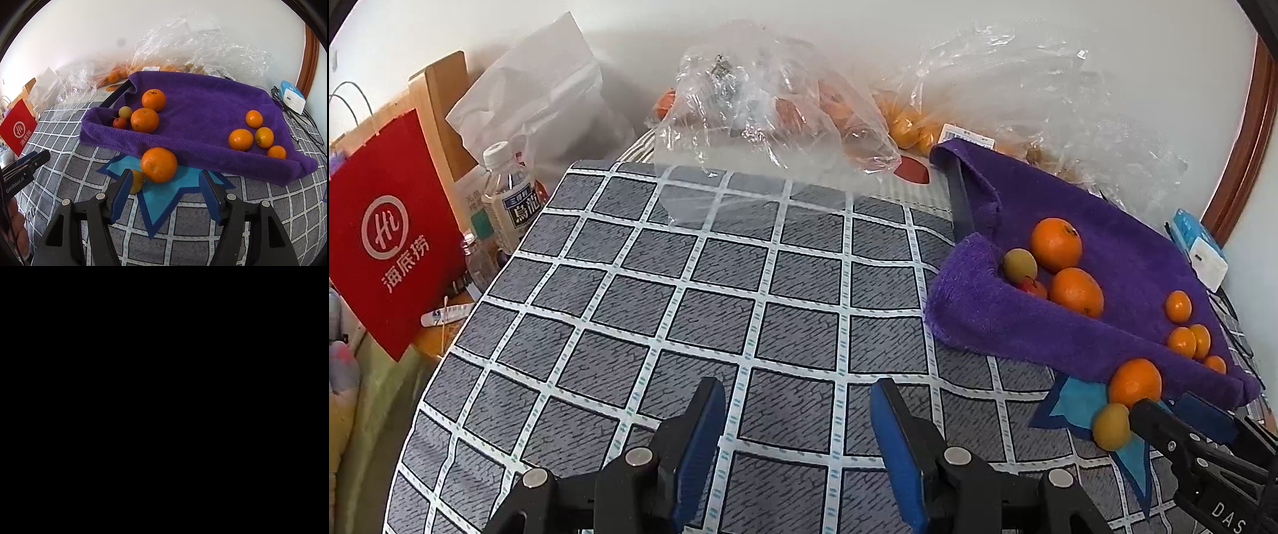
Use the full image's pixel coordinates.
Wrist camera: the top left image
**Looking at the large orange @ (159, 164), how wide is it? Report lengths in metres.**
About 0.039 m.

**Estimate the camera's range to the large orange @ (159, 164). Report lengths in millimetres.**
About 124 mm.

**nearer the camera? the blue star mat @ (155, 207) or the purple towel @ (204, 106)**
The blue star mat.

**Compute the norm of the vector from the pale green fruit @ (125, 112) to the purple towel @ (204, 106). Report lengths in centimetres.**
About 14.2 cm.

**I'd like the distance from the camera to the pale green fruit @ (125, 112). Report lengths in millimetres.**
About 196 mm.

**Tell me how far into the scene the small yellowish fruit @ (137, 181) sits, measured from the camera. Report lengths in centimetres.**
About 12.7 cm.

